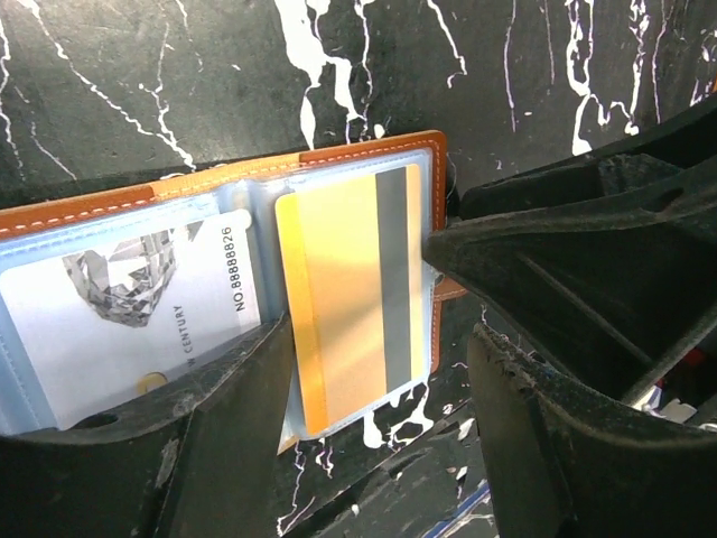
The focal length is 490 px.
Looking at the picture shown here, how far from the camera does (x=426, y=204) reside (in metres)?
0.166

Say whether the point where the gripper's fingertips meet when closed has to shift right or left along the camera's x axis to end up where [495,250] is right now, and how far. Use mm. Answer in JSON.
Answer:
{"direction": "right", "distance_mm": 37}

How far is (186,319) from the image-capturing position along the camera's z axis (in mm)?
128

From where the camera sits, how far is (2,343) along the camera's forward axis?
0.343ft

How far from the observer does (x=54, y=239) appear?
10.6 centimetres

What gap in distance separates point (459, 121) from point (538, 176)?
0.036m

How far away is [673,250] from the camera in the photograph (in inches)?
4.59

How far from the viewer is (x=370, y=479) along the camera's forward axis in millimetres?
222

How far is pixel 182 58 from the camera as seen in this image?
0.395ft

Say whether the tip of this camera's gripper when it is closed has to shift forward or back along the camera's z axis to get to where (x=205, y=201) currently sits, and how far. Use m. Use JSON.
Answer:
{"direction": "back", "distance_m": 0.025}

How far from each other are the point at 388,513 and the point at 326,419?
0.102m

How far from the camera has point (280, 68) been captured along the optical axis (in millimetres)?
135

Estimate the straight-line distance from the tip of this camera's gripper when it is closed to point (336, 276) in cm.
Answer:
2.1

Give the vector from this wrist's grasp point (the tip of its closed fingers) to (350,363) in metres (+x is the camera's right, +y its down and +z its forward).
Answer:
(-0.009, 0.014, 0.019)

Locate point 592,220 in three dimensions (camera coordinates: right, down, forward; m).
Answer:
(0.060, -0.013, 0.121)

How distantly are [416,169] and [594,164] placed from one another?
59mm

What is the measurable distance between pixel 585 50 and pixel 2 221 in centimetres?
22.4

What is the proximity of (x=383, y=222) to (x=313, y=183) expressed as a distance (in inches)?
1.17

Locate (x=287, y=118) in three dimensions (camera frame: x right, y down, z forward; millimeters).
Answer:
(-20, -43, 141)

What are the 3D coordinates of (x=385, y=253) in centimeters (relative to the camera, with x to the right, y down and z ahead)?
(0.9, -0.5, 16.2)

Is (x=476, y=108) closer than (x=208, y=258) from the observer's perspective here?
No

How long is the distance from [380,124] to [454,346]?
0.111m

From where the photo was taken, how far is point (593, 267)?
0.133 metres

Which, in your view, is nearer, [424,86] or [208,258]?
[208,258]

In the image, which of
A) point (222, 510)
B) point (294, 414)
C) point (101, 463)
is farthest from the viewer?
point (294, 414)

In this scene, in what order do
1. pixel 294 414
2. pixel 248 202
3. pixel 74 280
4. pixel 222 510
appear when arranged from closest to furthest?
pixel 222 510 < pixel 74 280 < pixel 248 202 < pixel 294 414

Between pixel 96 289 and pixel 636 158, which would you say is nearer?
pixel 96 289
